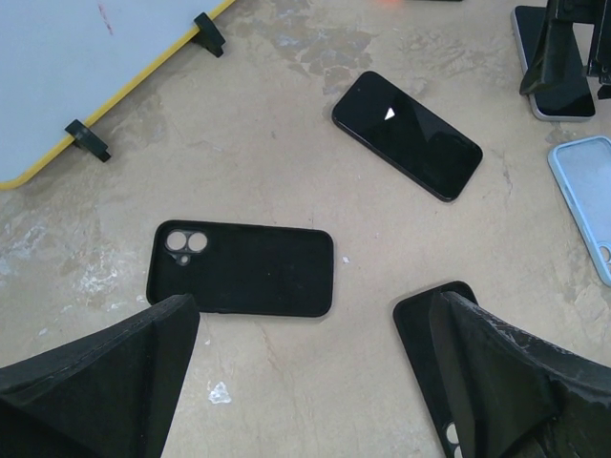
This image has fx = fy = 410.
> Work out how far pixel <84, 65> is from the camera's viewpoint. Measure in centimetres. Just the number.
34.3
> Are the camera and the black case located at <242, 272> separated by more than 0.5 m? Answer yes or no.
no
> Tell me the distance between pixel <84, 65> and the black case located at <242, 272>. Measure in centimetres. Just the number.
20.9
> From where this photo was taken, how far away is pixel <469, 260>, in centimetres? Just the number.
37.1
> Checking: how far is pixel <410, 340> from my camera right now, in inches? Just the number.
13.6
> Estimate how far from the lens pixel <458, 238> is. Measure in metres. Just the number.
0.376
